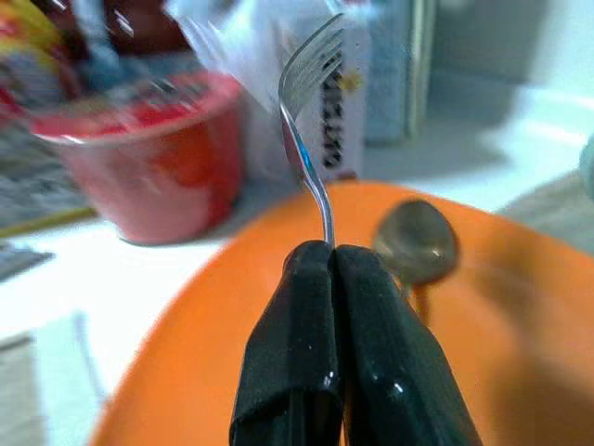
camera-to-surface at 340,135 minus camera-to-surface at 122,332? -> by 1.9 inches
For this image, determine the depth of the surface at 412,27. -> Around 10.6 inches.
Distance of the surface at 499,321 relative to the surface at 112,98? -> It comes to 10.2 inches.
Can you tell how far the surface at 499,321 is from the camera? -> Approximately 6.3 inches.
Is the surface at 497,254 out past 5 inches from the camera? -> Yes.
From where this photo was taken, how far away is the surface at 82,275? -> Close to 9.3 inches.
Estimate the camera's range to the surface at 112,98. -> 9.7 inches from the camera.
Checking: how far is the surface at 122,332 from the surface at 497,254? -> About 7.8 inches, straight-line.
